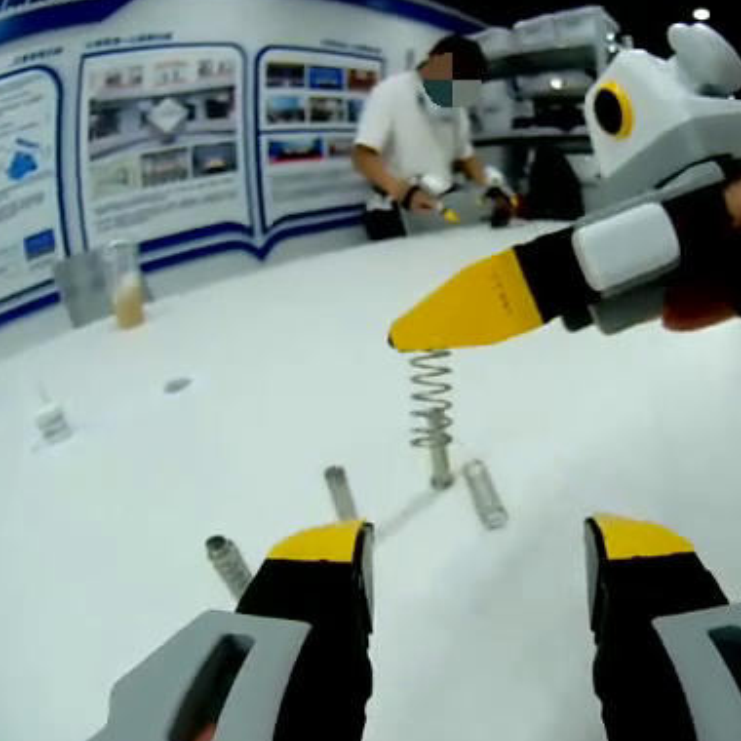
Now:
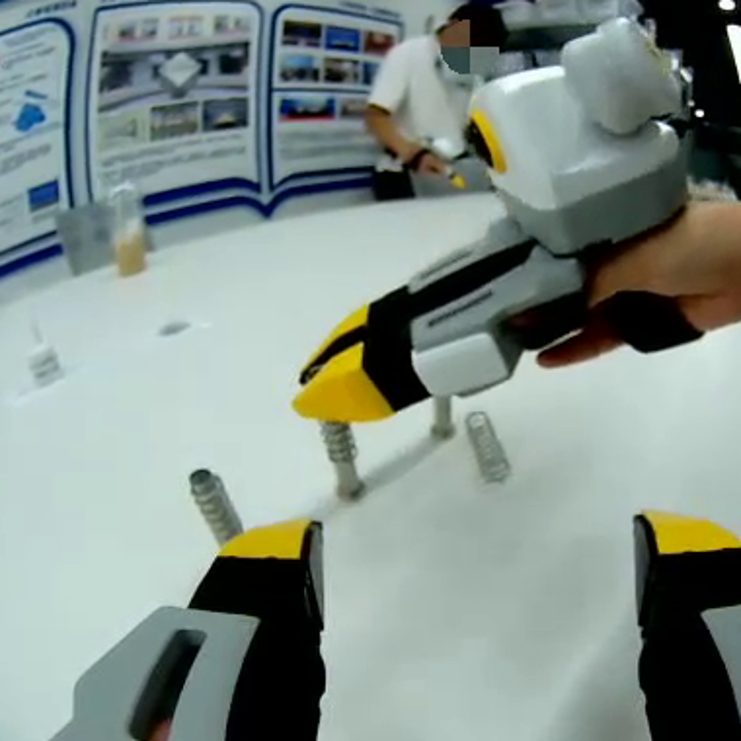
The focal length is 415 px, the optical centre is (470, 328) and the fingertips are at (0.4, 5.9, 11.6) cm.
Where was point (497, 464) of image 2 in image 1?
[495, 512]
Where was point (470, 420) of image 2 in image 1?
[468, 469]
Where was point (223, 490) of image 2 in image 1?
[237, 554]
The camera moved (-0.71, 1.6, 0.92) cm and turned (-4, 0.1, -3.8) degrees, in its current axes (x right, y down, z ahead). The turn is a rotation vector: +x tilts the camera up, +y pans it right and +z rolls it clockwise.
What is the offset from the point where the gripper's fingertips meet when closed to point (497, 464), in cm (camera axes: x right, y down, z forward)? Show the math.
Match in image 1: (495, 512)
Lens distortion: too large to triangulate
Estimated depth ≈ 22.8 cm
Right of the camera ≈ 1.6 cm
Down from the camera ≈ 7.8 cm
From the fingertips = (right, down, depth) − fingertips = (1.6, 7.8, 22.8) − (0.4, 5.9, 11.6) = (1.2, 1.9, 11.2) cm
Between the fingers? no
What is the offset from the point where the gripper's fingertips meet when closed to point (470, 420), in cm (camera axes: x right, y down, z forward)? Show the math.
Match in image 1: (468, 469)
Lens distortion: too large to triangulate
Estimated depth ≈ 26.4 cm
Right of the camera ≈ 0.1 cm
Down from the camera ≈ 6.0 cm
From the fingertips = (right, down, depth) − fingertips = (0.1, 6.0, 26.4) − (0.4, 5.9, 11.6) = (-0.3, 0.1, 14.8) cm
Between the fingers? no
